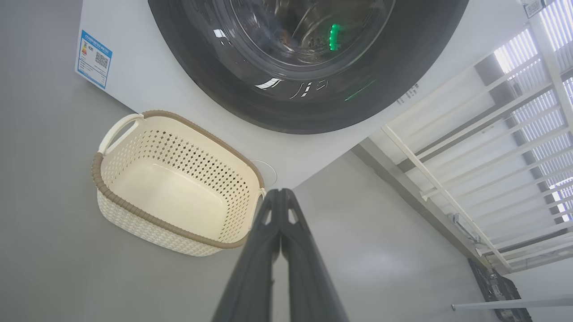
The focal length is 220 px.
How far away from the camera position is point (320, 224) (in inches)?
30.49

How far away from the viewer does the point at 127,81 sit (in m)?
0.454

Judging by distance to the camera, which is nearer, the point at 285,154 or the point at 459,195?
the point at 285,154

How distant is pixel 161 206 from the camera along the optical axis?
45.5 centimetres

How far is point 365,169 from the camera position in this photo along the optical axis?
54.73 inches

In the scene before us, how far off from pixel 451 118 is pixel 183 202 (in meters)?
1.524

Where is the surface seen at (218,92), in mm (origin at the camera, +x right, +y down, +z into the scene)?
(-127, -120, 403)

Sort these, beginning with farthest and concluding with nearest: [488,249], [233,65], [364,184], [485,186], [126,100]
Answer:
[488,249], [485,186], [364,184], [126,100], [233,65]

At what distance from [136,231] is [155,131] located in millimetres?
195

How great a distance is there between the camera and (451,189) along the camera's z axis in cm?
163.3

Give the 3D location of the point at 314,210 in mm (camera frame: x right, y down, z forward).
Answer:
(103, 197, 797)

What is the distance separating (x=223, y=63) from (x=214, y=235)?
14.21 inches

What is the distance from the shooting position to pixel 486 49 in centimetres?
33.2

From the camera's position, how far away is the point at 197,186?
0.538 metres

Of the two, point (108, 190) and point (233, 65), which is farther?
point (233, 65)

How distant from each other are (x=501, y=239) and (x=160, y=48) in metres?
2.860

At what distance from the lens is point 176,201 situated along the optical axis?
0.482 m

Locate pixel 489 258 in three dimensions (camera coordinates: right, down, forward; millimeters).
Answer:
(2012, 1008, 2076)

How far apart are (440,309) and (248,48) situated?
54.57 inches

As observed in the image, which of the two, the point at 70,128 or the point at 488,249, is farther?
the point at 488,249

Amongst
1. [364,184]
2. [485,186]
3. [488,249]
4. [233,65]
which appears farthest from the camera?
[488,249]

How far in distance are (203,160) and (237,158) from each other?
8.4cm

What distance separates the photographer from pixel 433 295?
3.405 feet
